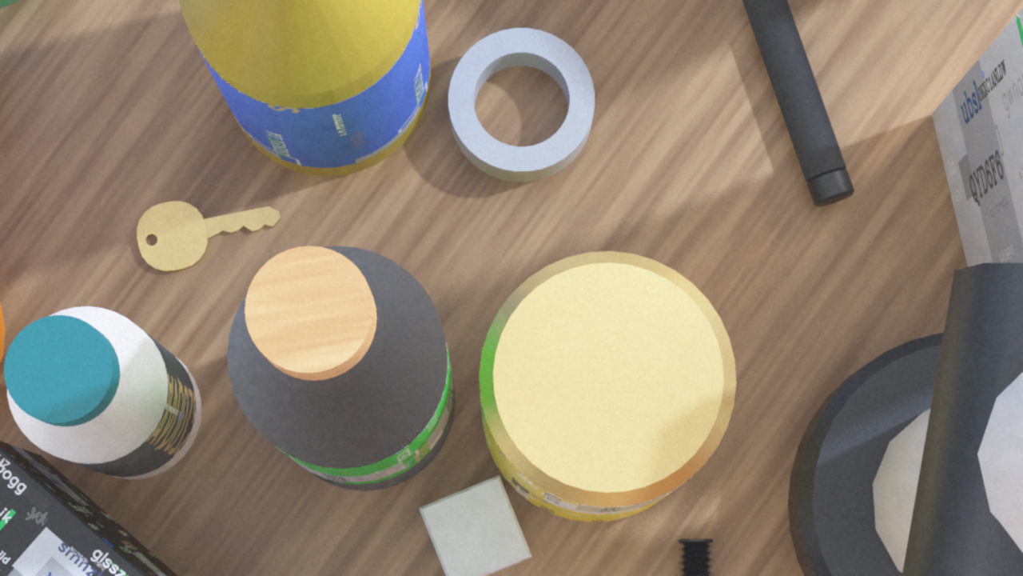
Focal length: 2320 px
deeper object, the spot at (348,250) vs the cube at (475,530): the cube at (475,530)
the key at (191,232) z-depth: 78 cm
depth difference (the spot at (483,542) farther than the bottle at (101,394)): 10 cm
